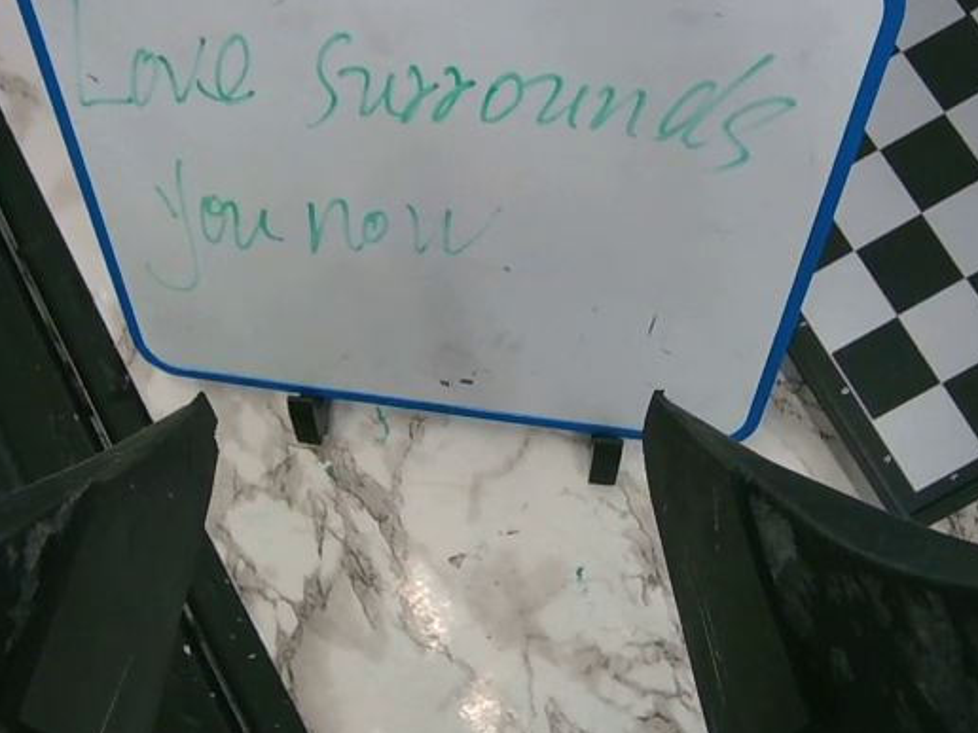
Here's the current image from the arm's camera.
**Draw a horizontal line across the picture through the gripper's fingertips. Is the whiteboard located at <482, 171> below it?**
no

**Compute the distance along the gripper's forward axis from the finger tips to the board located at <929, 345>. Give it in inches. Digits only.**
5.0

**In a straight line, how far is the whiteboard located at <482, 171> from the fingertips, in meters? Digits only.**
0.149

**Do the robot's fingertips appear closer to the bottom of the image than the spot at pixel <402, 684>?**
no

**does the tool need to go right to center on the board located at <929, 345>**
yes

